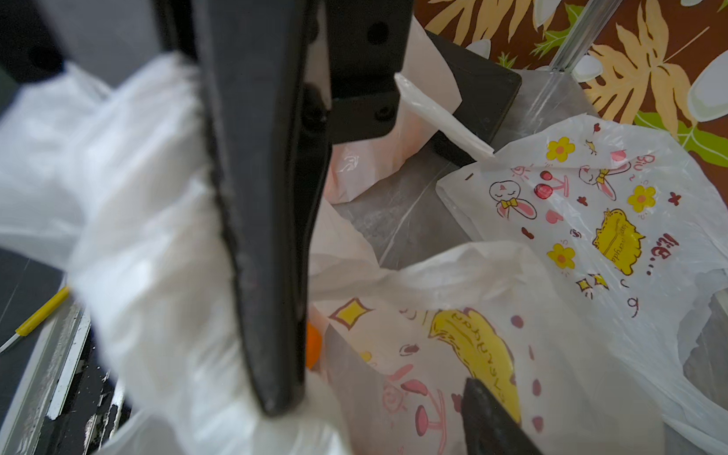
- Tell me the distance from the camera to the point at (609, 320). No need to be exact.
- 34cm.
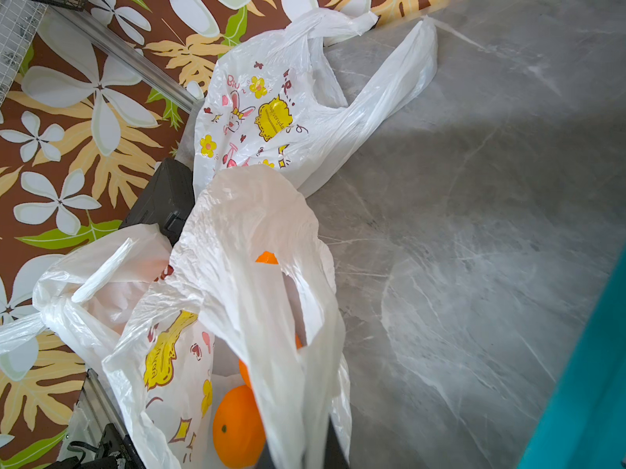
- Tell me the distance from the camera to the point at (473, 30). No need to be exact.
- 31cm.
